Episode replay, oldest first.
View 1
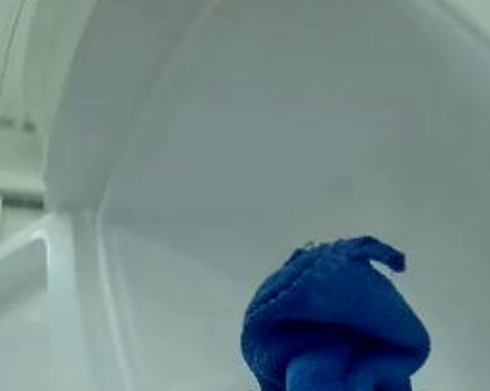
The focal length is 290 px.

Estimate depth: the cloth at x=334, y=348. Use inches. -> 3.4in.
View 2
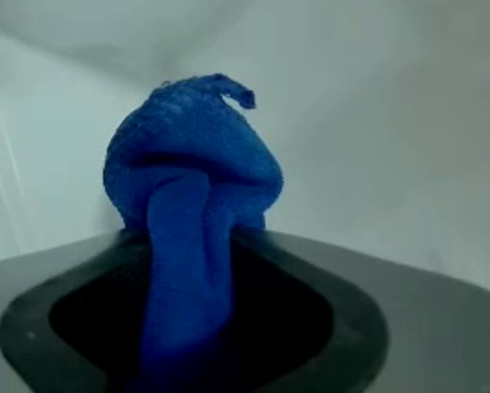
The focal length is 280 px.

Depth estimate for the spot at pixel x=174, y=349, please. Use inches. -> The depth is 3.8in.
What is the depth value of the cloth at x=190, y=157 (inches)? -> It's about 3.9in away.
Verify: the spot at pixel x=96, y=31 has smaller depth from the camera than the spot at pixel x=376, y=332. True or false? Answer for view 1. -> false
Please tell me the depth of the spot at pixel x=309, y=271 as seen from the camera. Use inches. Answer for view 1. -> It's 3.7in away.
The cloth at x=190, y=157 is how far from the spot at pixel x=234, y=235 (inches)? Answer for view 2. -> Looks like 1.3in.
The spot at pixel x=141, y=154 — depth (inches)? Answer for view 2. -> Estimated at 3.8in.
